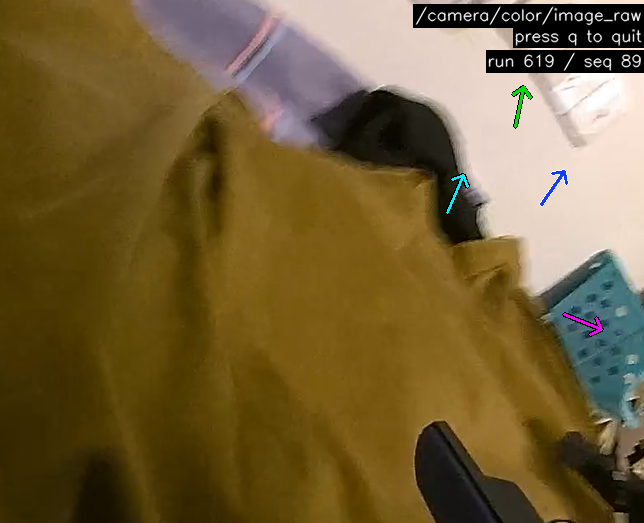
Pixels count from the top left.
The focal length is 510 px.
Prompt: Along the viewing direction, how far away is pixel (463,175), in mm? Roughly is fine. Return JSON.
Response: {"result_mm": 415}

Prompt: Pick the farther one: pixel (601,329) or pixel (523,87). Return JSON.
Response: {"result": "pixel (601,329)"}

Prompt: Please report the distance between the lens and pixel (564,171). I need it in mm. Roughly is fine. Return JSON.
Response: {"result_mm": 617}

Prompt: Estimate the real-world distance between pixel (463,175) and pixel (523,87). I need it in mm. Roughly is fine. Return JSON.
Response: {"result_mm": 166}

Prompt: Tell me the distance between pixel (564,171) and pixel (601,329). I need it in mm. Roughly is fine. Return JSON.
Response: {"result_mm": 326}

